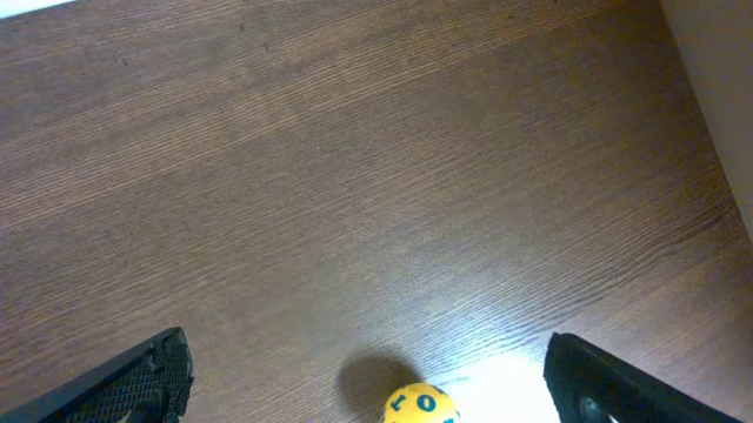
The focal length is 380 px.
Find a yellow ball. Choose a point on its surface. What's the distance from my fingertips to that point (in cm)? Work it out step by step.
Where the fingertips would meet: at (372, 350), depth ≈ 9.5 cm
Yellow ball: at (419, 404), depth ≈ 28.4 cm
Ahead = object depth − fingertip depth = 28.4 − 9.5 = 18.9 cm
Right of the fingertips ≈ 3.5 cm
Down from the fingertips ≈ 11.1 cm
Straight-line distance = √(ahead² + right² + down²) = √(18.9² + 3.5² + 11.1²) = 22.2 cm
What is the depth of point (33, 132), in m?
0.283
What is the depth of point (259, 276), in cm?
31.4
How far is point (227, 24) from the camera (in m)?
0.320
